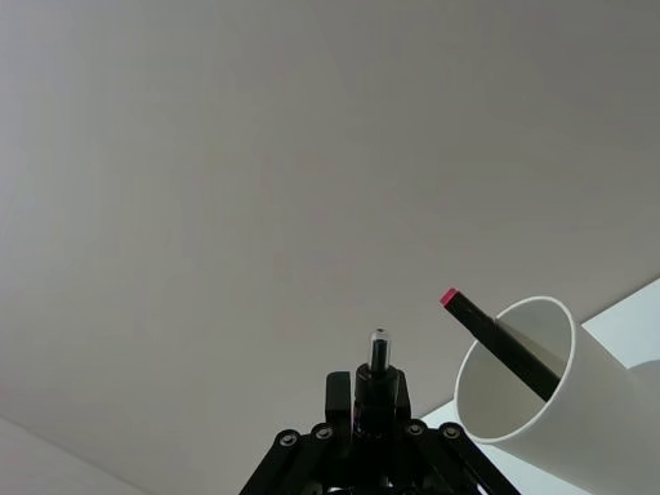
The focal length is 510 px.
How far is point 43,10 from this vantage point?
36.3 cm

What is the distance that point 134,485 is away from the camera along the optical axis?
2.782ft

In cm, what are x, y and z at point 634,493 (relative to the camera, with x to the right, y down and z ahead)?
(16.3, 13.2, 26.5)

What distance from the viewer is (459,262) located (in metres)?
0.41

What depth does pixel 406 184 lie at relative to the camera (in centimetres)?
38.0

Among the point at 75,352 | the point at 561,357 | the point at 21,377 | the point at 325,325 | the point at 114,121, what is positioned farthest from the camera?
the point at 21,377

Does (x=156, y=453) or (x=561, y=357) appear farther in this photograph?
(x=156, y=453)

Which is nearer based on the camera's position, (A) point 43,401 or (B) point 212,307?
(B) point 212,307

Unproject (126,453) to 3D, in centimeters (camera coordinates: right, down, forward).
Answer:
(-30.5, 31.0, 78.1)

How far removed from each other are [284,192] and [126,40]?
15.6cm

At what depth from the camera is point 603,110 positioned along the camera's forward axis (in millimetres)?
312

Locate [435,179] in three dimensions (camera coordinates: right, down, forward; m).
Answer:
(0.078, -0.050, 0.372)

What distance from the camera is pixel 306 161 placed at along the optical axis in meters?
0.39

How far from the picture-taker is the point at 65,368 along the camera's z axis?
66.2cm

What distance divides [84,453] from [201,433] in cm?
26.1

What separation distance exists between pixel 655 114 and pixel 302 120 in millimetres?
233

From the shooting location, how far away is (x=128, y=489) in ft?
2.67

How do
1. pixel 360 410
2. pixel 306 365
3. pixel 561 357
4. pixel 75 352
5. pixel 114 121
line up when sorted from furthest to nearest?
pixel 75 352 → pixel 306 365 → pixel 114 121 → pixel 561 357 → pixel 360 410

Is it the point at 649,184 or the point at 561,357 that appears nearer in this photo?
the point at 561,357

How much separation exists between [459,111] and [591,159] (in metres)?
0.10

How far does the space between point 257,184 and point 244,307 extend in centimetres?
14.8

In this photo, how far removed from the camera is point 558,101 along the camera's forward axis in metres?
0.32

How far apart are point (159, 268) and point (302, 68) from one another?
259 mm
